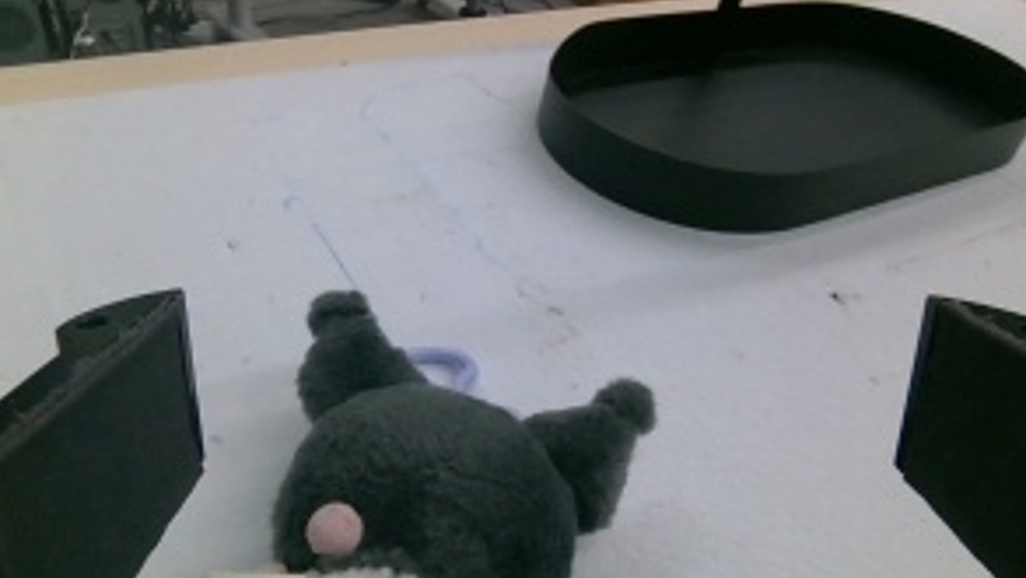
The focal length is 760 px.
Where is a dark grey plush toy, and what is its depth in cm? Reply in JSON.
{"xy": [442, 495], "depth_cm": 15.0}
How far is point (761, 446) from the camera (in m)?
0.24
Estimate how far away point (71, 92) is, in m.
0.39
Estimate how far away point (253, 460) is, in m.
0.21
